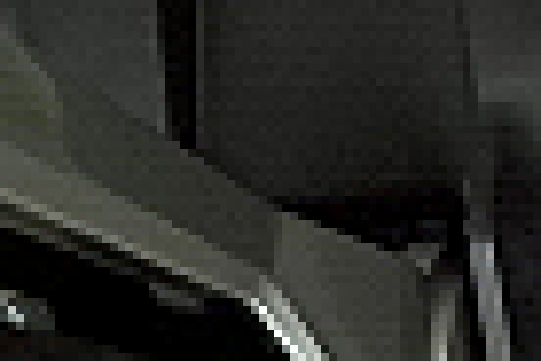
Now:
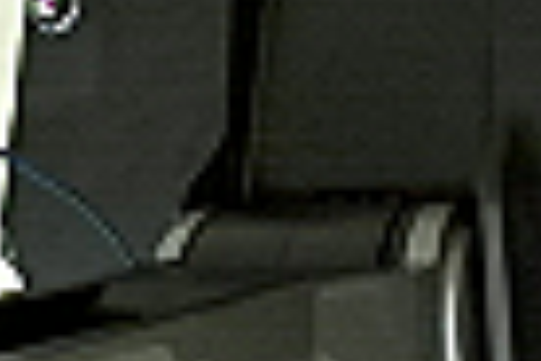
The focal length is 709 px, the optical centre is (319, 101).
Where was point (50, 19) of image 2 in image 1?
out of view
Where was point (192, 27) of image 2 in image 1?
[114, 23]
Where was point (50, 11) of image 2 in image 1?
out of view
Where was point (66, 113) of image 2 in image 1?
out of view
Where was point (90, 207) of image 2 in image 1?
hidden
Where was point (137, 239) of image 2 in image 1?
hidden
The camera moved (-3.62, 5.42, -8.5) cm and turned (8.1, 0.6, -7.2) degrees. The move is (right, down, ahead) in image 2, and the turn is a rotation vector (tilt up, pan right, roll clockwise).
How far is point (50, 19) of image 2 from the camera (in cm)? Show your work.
Match in image 1: out of view, so can't triangulate
Depth ≈ 60.0 cm
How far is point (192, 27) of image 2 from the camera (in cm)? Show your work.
Match in image 1: (114, 23)
Lens distortion: small
Without the rotation = (114, 23) rotated by (-8.1, -0.6, 7.2) degrees = (113, 98)
Shift in x = 113 − 192 = -79 px
Pixels from centre = 113 − 319 = -206 px
Depth = (focal length × move right − pixels from centre × move ahead) ÷ shift = (709 × (-3.62) − (-206) × (-8.5)) ÷ (-79) = (-2566.58 − 1751) ÷ (-79) = -4317.58 ÷ (-79) = 54.7 cm
